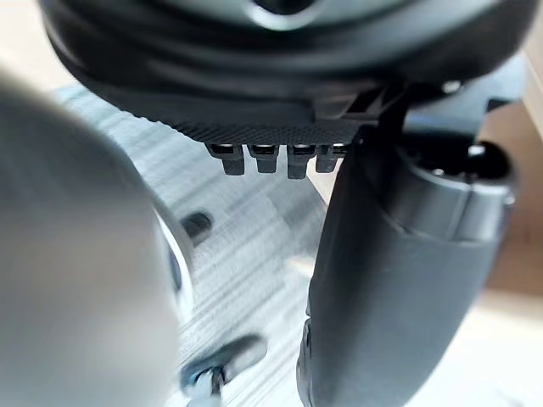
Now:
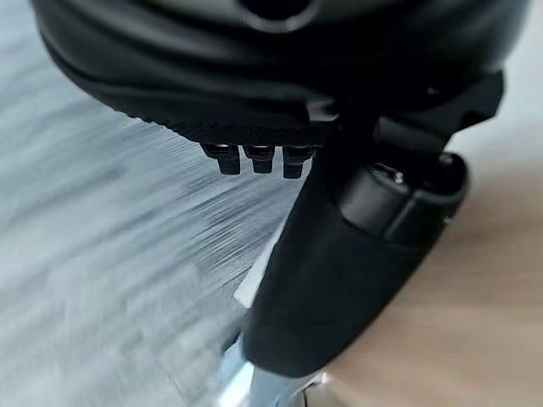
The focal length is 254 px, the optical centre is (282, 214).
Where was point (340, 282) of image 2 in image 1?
on the gripper
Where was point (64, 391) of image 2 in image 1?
out of view
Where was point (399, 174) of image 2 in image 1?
moved
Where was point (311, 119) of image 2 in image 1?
on the gripper
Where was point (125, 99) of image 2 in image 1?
on the gripper
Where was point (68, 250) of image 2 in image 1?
out of view
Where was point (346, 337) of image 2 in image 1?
on the gripper
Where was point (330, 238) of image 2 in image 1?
on the gripper
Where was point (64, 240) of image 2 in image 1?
out of view
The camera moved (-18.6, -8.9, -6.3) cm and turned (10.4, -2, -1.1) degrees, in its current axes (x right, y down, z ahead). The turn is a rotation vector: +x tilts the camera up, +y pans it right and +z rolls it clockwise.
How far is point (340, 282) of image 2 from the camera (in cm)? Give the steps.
Same point in image 1: it moves with the camera, so can't triangulate
Depth by eye: about 7.3 cm
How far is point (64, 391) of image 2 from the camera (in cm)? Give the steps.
Same point in image 1: out of view, so can't triangulate
Depth by eye: about 48.5 cm
